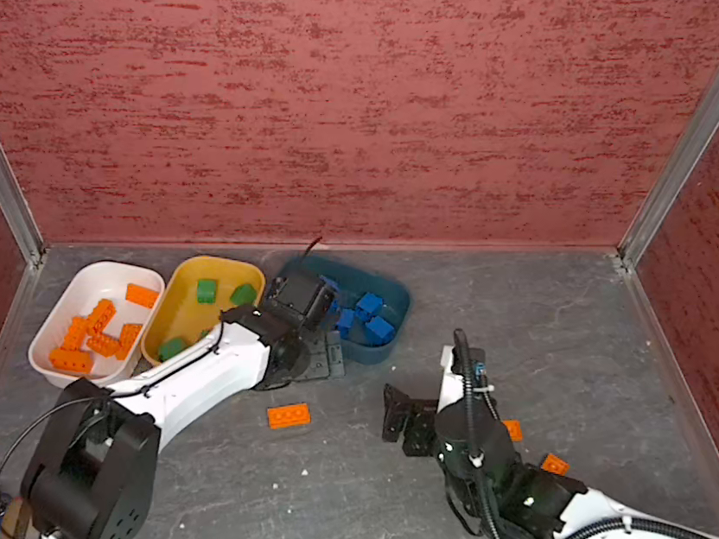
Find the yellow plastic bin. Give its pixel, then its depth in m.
(193, 294), 1.162 m
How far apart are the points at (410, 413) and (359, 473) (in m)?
0.234
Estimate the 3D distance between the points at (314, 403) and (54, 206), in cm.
63.4
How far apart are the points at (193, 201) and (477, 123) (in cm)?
52.9
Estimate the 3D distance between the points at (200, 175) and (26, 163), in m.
0.312
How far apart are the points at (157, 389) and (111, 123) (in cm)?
66.7
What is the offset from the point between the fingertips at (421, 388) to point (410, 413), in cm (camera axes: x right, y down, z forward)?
-3.0, 1.9, -8.7
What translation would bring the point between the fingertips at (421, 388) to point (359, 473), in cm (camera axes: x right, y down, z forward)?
-7.4, 14.3, 10.6
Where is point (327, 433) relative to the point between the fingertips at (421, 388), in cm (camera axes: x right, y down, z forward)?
-12.1, 9.0, 15.0
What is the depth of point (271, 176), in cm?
113.4
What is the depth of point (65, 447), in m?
0.518
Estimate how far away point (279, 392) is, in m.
1.034
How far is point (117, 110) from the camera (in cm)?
103.7
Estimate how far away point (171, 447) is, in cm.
97.1
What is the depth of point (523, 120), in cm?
103.9
